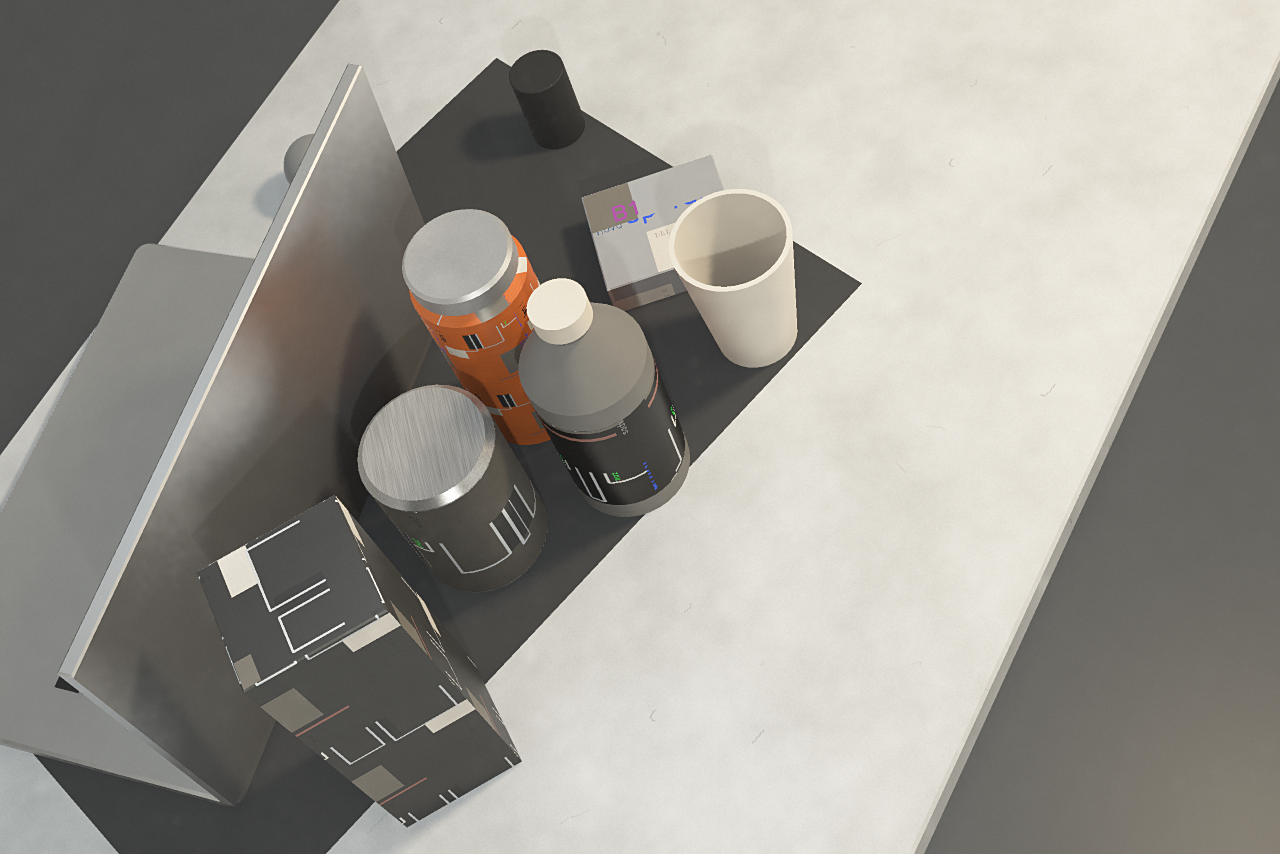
1. Compute the depth of the laptop @ 215,471 in camera coordinates.
0.766 m
2. Is it the cylinder @ 547,99 or the spot at 517,357 that's closer to the camera?
The spot at 517,357
3. Give the depth of the cup @ 734,256 relative to the camera.
0.926 m
4. From the cylinder @ 547,99, how far is the laptop @ 215,471?
0.363 m
5. Is the bottle @ 602,401 more than 0.55 m from where the picture was taken? Return a boolean.
True
6. Is the spot at 1066,511 nearer the camera than the spot at 473,141, or is it the reverse?
The spot at 1066,511
